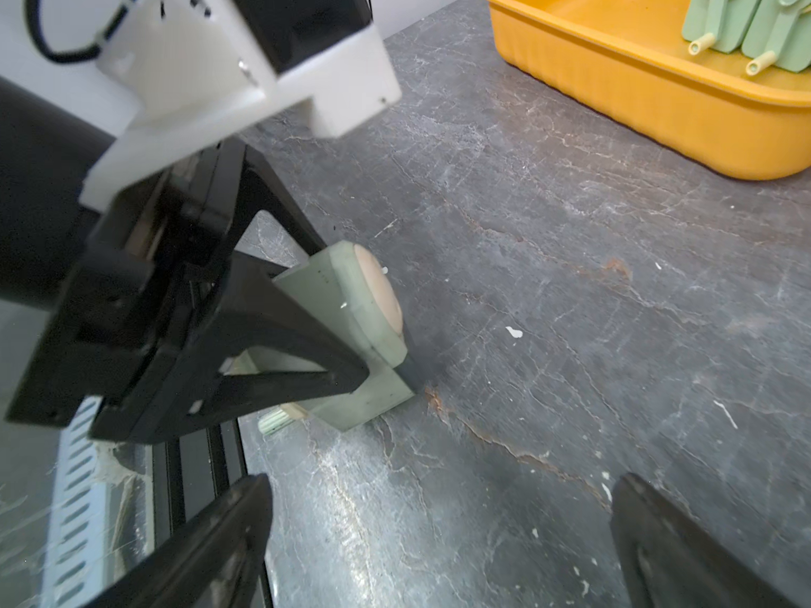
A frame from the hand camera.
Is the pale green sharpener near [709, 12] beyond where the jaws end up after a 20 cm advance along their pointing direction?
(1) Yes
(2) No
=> 1
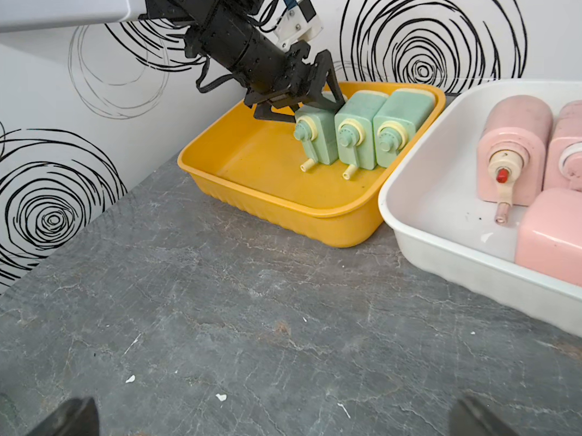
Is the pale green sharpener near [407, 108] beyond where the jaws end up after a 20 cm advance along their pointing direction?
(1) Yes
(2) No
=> 1
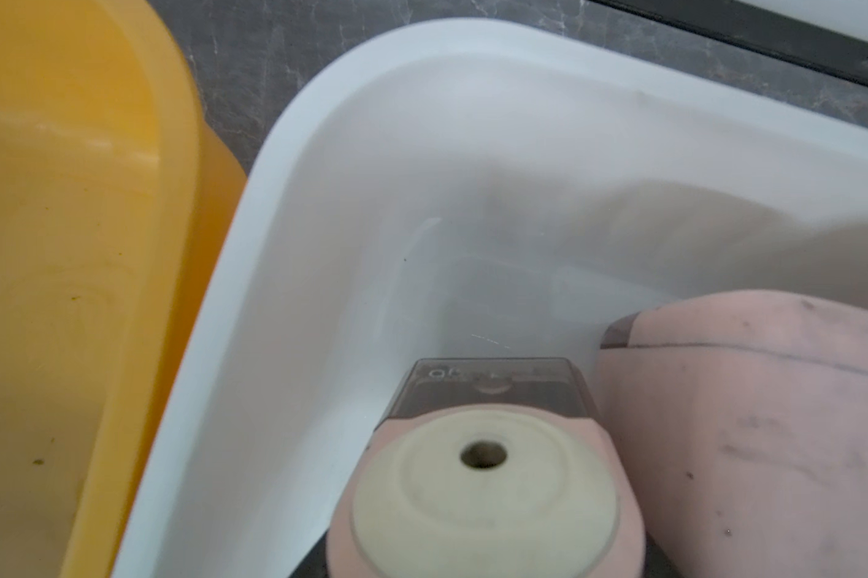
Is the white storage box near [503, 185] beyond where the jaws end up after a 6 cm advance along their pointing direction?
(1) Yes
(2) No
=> 1
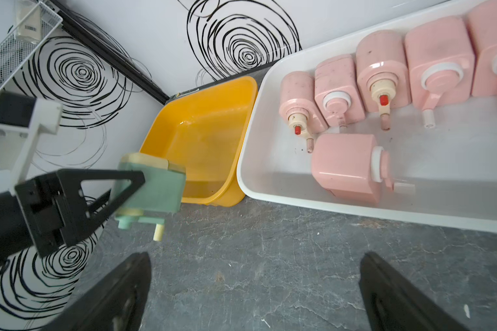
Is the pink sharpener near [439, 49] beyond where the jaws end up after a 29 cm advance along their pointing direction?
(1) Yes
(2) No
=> 2
